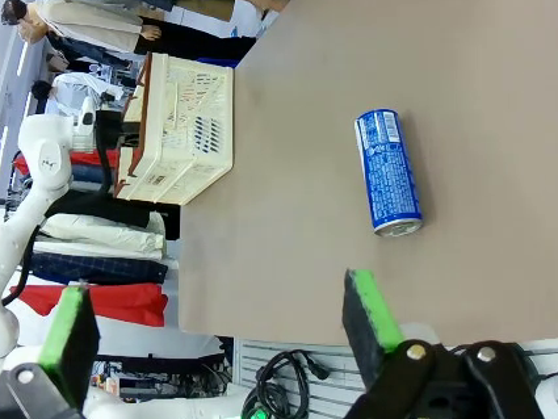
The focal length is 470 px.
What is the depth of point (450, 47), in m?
0.457
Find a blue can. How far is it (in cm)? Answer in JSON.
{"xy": [389, 177], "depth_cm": 46.7}
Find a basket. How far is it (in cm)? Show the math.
Location: (181, 109)
Opposite edges: (141, 126), (231, 136)
Size in the image = √((231 - 141)² + (136 - 126)²) = 91 px
Physical size ≈ 19.7 cm
Distance = focal length · physical size / size in the image = 470 · 19.7 / 91 = 101.7 cm
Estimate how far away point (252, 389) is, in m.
1.011
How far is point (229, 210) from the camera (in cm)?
100.5
